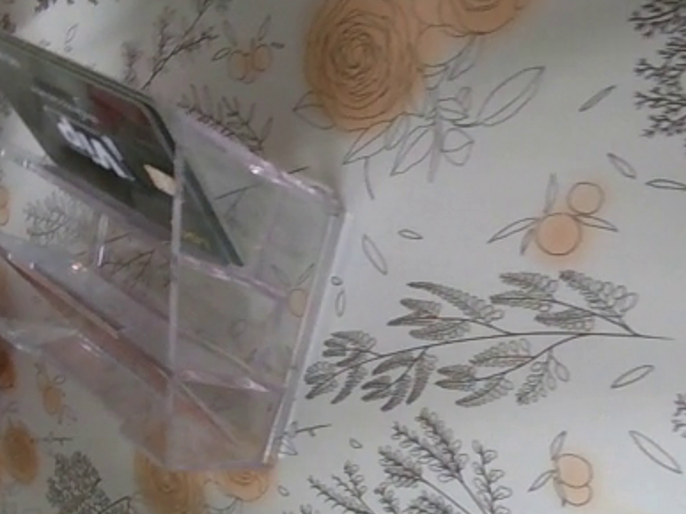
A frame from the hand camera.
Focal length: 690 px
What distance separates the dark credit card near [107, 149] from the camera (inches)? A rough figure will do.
~7 in

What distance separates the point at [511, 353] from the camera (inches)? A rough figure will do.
~7 in

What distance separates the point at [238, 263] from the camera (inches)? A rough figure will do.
~7 in

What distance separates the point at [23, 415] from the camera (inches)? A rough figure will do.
~13 in

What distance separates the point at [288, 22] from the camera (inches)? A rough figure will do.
~8 in

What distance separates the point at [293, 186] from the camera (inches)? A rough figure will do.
~8 in

